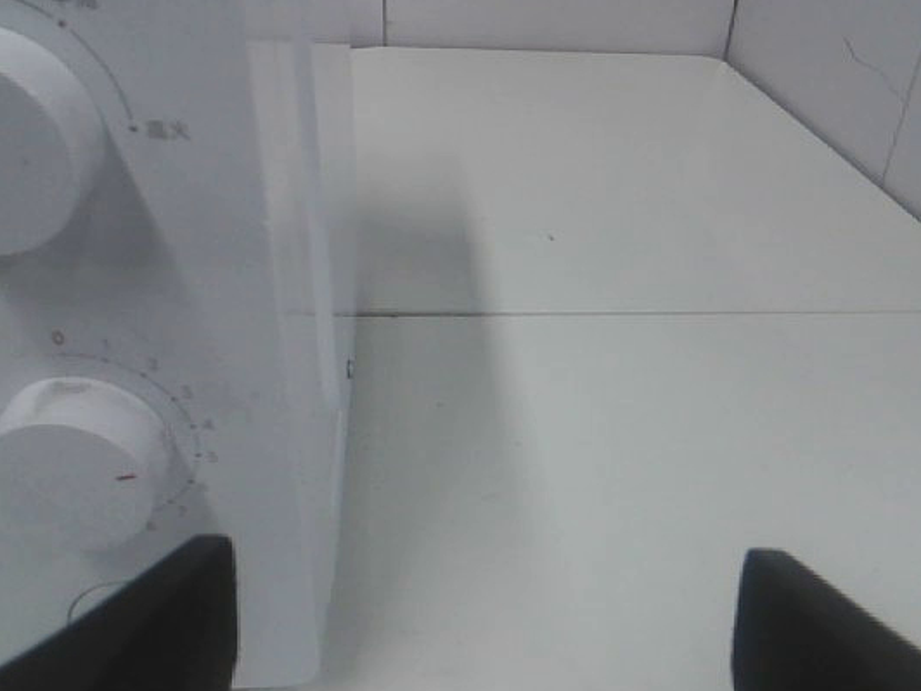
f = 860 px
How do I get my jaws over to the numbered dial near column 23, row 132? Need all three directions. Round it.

8 cm left, 6 cm up and 5 cm forward.

